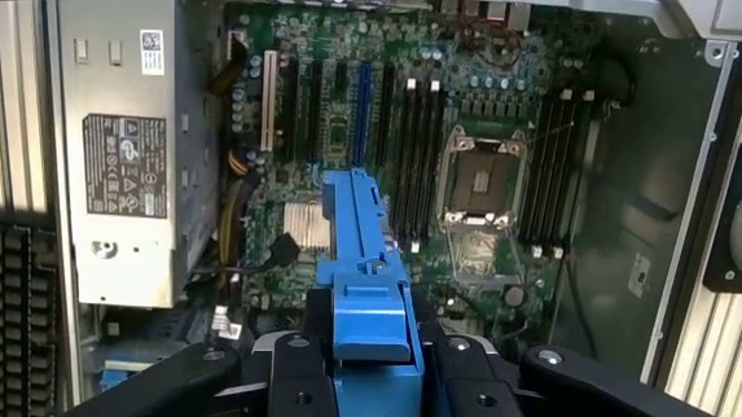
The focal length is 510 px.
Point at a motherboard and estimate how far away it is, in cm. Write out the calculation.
Location: (461, 109)
Edge pixels: (228, 160), (578, 178)
Apparent size = √((578 − 228)² + (178 − 160)²) = 350 px
Actual size ≈ 32.1 cm
Depth = focal length × actual size ÷ apparent size = 510 × 32.1 ÷ 350 = 46.8 cm
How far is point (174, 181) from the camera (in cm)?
31.6
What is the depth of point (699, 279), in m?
0.332
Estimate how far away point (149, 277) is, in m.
0.333
